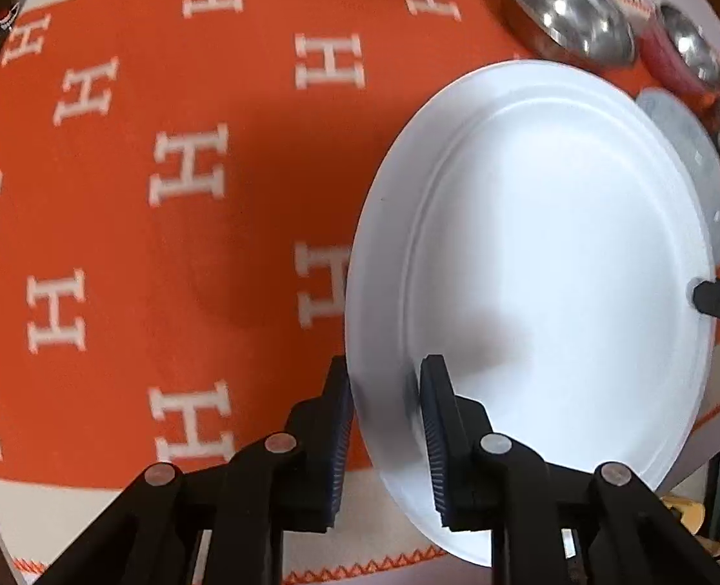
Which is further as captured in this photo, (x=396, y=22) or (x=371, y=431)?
(x=396, y=22)

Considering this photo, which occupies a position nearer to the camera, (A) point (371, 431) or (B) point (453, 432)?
(B) point (453, 432)

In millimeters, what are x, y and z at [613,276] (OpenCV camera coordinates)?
(123, -6, 165)

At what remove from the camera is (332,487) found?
0.07 m

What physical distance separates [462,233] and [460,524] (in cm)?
9.8

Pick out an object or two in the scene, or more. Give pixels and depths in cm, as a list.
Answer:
- large white plate (538, 297): 15.2 cm
- orange blanket (138, 192): 20.3 cm

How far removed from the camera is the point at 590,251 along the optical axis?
0.16 metres

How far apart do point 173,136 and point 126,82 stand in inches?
2.50

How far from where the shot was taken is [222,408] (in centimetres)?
20.1

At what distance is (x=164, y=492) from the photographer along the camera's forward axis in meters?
0.07

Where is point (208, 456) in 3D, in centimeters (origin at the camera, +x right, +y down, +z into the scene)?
(-8.4, 9.2, 19.6)

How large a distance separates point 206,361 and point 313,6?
10.10 inches

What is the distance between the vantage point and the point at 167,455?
0.19m

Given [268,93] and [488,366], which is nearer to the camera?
[488,366]

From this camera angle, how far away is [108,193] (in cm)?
19.9

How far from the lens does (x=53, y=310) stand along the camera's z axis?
186 millimetres

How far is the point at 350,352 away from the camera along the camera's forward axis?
0.378ft

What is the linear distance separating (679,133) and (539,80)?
1.016 ft
